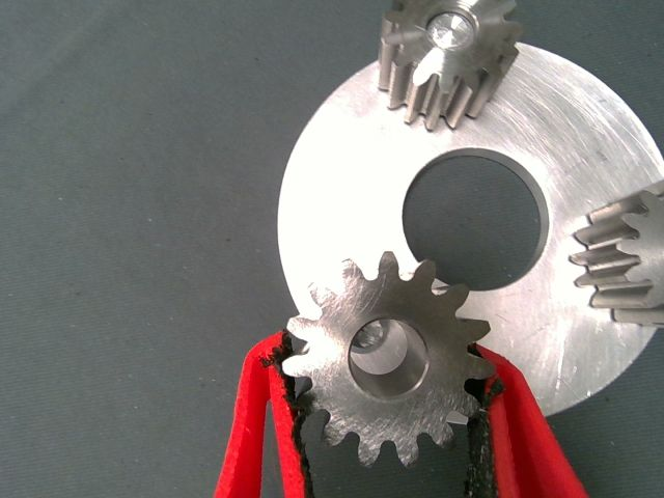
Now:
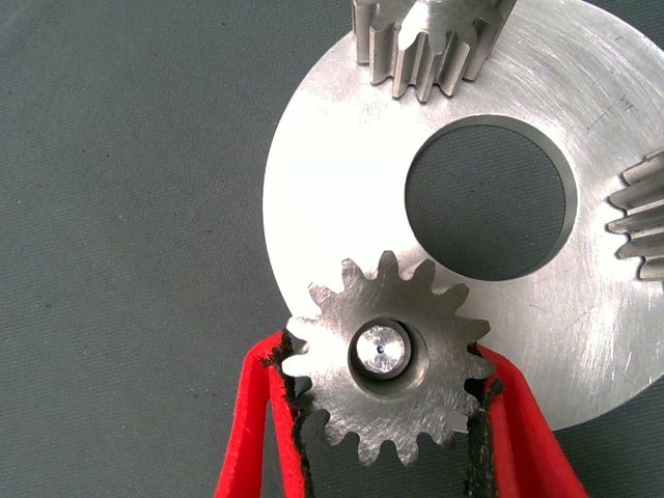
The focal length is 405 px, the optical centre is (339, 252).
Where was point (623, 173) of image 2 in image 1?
[589, 214]
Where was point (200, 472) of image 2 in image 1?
[202, 454]
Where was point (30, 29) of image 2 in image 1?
[86, 50]
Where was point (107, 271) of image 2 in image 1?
[133, 267]
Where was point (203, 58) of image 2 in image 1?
[236, 87]
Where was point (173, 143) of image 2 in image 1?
[203, 159]
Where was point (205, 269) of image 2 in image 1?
[222, 272]
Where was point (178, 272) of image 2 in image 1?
[197, 273]
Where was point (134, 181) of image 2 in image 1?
[165, 189]
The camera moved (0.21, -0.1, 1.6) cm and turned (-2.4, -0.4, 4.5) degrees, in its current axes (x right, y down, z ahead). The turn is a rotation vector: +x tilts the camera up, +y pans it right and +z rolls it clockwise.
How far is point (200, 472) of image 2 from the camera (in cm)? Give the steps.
Same point in image 1: (202, 454)
Lens distortion: small
With the camera's turn undone = (202, 454) rotated by (2.4, 0.4, -4.5) degrees = (223, 443)
Disparity in y = 443 − 472 = -29 px
Pixels from centre = 443 − 252 = 191 px
Depth = (focal length × move down − pixels from centre × move ahead) ÷ disparity = (405 × (-0.1) − 191 × 1.6) ÷ (-29) = (-40.5 − 305.6) ÷ (-29) = -346.1 ÷ (-29) = 11.9 cm
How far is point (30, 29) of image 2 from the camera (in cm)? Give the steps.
Same point in image 1: (86, 50)
Lens distortion: small
With the camera's turn undone = (86, 50) rotated by (2.4, 0.4, -4.5) degrees = (69, 50)
Disparity in x = 69 − 30 = 39 px
Pixels from centre = 69 − 339 = -270 px
Depth = (focal length × move right − pixels from centre × move ahead) ÷ disparity = (405 × 0.21 − (-270) × 1.6) ÷ 39 = (85.05 − (-432)) ÷ 39 = 517.05 ÷ 39 = 13.3 cm
